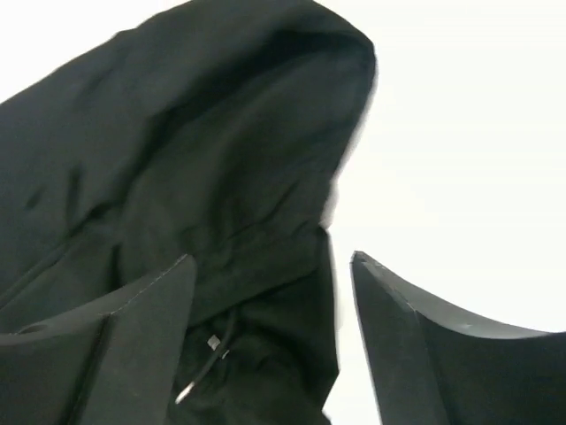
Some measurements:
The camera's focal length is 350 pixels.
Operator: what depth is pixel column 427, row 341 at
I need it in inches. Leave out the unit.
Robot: 2.9
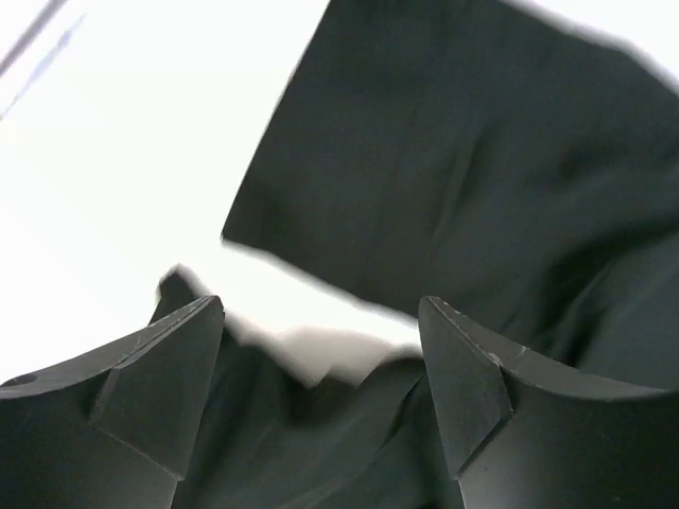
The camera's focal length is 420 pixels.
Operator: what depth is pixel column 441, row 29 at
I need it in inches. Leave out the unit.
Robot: 10.0
